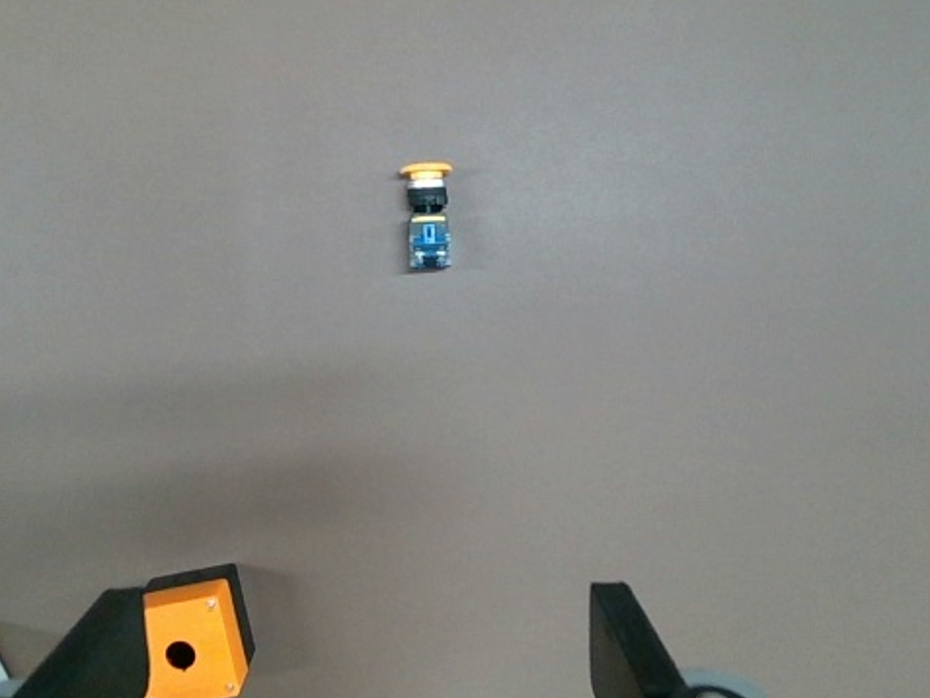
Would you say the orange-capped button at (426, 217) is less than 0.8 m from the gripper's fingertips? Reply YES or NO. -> YES.
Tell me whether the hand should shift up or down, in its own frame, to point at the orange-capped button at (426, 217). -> Up.
